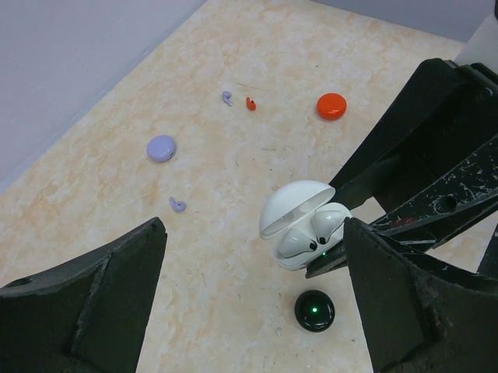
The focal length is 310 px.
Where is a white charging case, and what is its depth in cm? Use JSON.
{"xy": [291, 207], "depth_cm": 15.4}
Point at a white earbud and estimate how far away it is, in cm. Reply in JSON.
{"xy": [294, 244], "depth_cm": 15.9}
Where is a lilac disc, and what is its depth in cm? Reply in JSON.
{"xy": [161, 148], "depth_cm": 51.5}
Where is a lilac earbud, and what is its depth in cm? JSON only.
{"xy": [179, 206], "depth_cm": 47.2}
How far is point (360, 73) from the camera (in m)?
0.550
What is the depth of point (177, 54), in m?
0.650
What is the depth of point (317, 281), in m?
0.399
